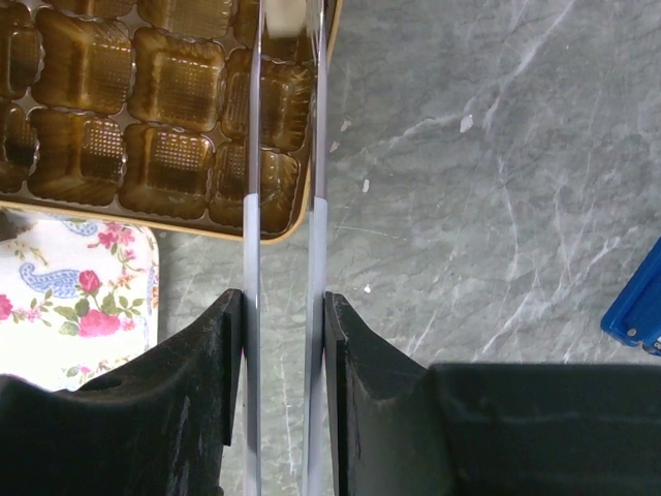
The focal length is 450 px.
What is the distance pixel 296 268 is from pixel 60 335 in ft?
0.496

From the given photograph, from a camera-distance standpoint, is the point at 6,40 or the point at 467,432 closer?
the point at 467,432

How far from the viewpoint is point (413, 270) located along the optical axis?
0.302m

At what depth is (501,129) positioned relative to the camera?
29.5 cm

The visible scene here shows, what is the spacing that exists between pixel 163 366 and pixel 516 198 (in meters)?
0.278

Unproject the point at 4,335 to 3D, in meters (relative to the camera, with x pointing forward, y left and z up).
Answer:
(0.257, 0.197, -0.053)

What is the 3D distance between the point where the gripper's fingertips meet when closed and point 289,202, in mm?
96

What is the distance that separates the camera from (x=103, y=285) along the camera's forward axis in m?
0.263

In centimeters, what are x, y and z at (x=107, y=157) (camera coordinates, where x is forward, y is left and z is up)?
(23.9, 12.3, 5.0)

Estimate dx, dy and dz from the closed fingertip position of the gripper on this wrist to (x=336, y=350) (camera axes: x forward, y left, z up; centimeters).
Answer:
(-5.0, -1.6, -0.4)

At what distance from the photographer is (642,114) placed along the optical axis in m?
0.311

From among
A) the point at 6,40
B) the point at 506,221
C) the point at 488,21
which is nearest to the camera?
the point at 6,40

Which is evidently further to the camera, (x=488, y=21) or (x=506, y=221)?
(x=506, y=221)

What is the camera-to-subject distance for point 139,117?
240mm

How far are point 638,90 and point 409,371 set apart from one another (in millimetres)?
322

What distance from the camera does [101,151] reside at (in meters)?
0.239

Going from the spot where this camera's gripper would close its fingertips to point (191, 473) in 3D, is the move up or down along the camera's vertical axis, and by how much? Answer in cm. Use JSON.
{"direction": "down", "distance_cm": 2.1}

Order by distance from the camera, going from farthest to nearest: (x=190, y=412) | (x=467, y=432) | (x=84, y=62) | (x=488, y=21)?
(x=488, y=21), (x=84, y=62), (x=190, y=412), (x=467, y=432)

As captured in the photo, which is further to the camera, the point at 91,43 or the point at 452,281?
the point at 452,281

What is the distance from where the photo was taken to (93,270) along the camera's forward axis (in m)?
0.261

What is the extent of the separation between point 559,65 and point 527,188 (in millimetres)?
80

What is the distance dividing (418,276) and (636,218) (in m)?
0.163

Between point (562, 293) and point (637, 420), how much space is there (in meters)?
0.327

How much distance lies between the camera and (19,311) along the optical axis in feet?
0.842

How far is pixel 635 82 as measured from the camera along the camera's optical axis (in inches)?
12.05

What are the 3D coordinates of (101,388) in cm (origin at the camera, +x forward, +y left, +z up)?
(6.9, 3.6, -2.2)

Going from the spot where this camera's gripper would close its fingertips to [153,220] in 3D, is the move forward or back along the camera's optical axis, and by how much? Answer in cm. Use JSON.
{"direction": "forward", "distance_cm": 6.5}
